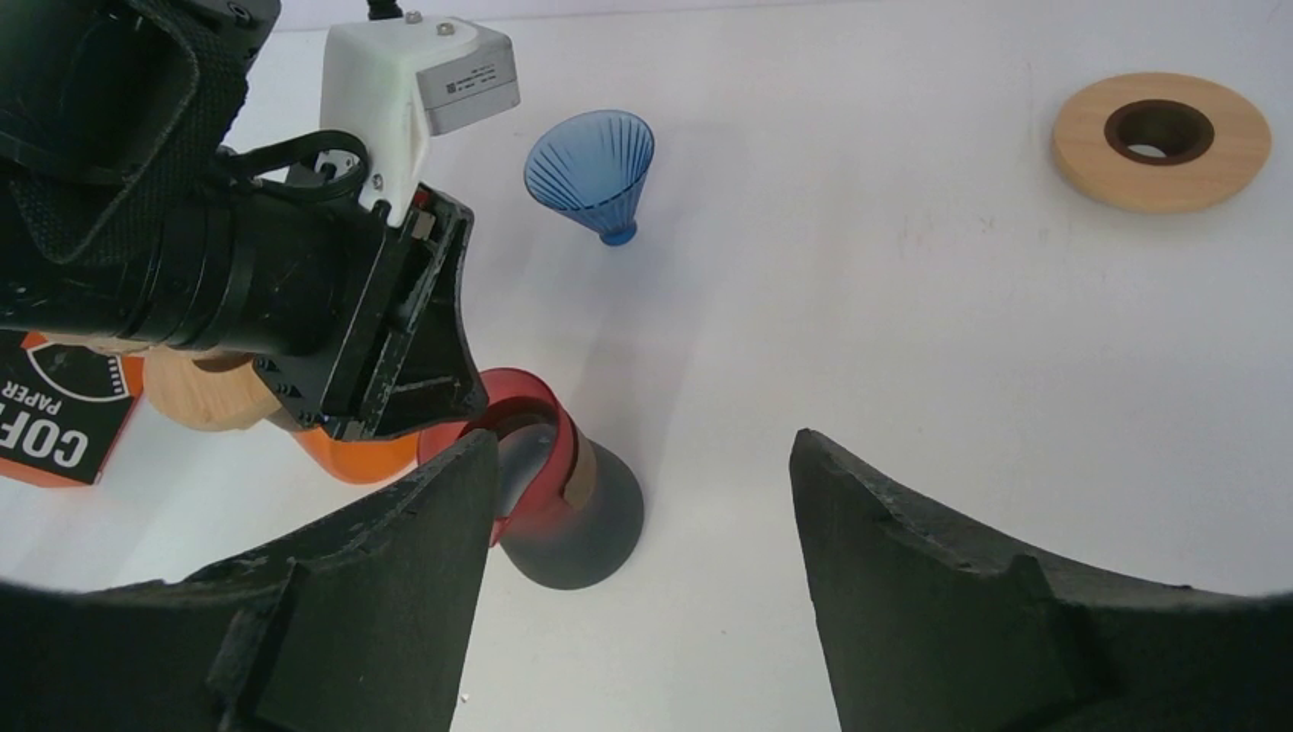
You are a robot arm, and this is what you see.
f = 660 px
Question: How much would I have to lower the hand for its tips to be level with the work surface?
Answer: 0.252m

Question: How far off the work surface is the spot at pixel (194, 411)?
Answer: 0.142m

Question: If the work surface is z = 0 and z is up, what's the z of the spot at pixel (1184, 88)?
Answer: 0.026m

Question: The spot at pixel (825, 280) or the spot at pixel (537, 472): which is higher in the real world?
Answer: the spot at pixel (537, 472)

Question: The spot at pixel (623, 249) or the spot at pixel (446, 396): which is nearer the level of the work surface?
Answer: the spot at pixel (623, 249)

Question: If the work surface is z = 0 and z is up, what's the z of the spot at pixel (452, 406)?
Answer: 0.148m

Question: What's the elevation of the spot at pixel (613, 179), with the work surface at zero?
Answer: 0.038m

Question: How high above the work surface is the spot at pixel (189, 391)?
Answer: 0.143m

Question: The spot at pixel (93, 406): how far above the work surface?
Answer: 0.031m

